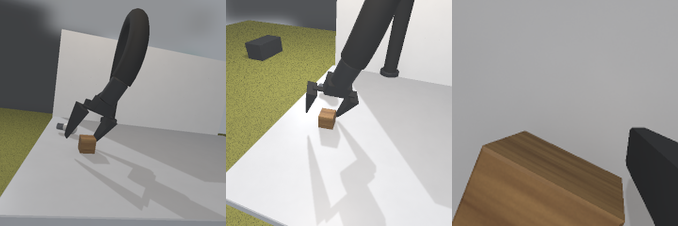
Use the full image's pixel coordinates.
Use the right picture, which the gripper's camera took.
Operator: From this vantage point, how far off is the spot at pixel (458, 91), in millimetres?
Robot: 131
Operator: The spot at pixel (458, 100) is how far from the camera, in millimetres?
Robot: 131
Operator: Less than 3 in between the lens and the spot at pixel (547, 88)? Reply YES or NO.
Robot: NO
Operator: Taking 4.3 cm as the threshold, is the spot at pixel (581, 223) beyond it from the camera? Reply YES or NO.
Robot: YES
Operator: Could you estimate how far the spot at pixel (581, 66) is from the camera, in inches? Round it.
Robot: 5
